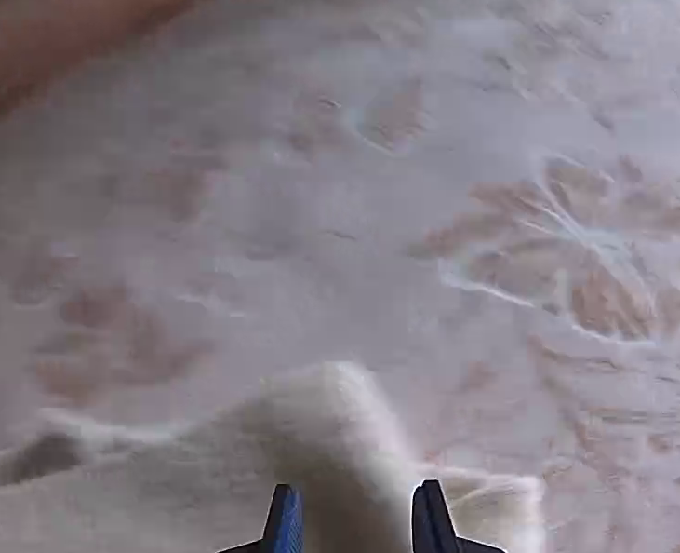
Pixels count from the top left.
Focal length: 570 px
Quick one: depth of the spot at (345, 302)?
297mm.
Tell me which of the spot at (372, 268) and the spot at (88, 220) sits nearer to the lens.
The spot at (372, 268).
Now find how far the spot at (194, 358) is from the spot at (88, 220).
207mm or so.
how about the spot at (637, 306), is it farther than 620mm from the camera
Nope
